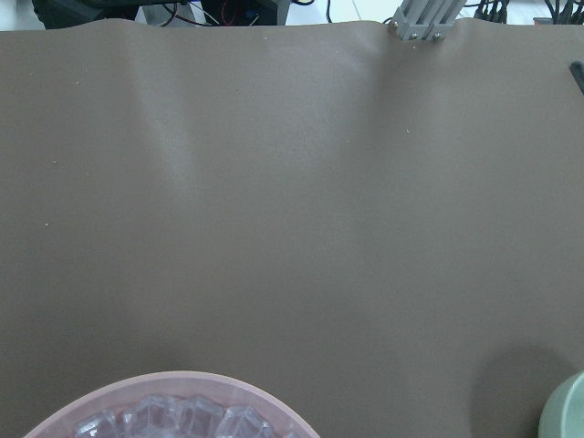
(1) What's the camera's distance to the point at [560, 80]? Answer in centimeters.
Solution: about 54.6 cm
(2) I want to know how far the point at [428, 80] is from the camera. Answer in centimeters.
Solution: about 49.1 cm
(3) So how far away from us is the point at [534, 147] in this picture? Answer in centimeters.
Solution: about 48.7 cm
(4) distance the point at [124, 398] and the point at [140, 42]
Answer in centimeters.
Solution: about 34.0 cm
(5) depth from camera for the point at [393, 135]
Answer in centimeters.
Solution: about 44.8 cm
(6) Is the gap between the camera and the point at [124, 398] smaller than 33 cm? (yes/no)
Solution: yes
